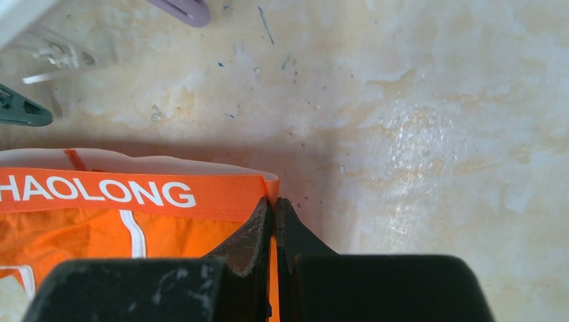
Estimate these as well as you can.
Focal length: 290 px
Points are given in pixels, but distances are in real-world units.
Can you estimate how far the point at (240, 137) is from the point at (100, 188)? 9.0 cm
Measure the straight-line distance from the point at (109, 82) to the point at (512, 37). 26.1 cm
Please give distance of the point at (529, 176) from the point at (167, 176). 20.7 cm
please estimate depth for the point at (167, 176) 15.3 cm
Of the point at (100, 188) and the point at (240, 137), which has the smaller depth? the point at (100, 188)
